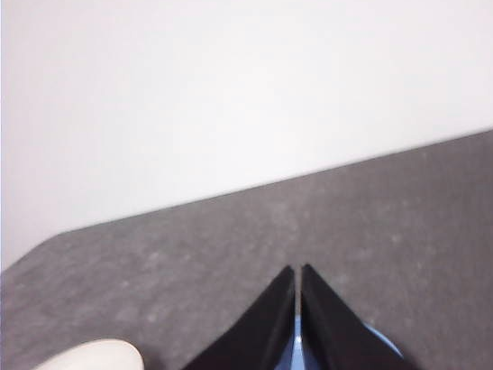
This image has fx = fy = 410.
[request] How much further along its pointing direction must the tool tip go to reach the level of the white plate @ (104, 363) (centimeters)?
[reply] I'd say 24.9 cm.
[request] Tell me how to nudge the arm so it's aiming right at the white plate @ (104, 363). [centimeters]
[reply] 21.4 cm to the left and 28.4 cm down should do it.
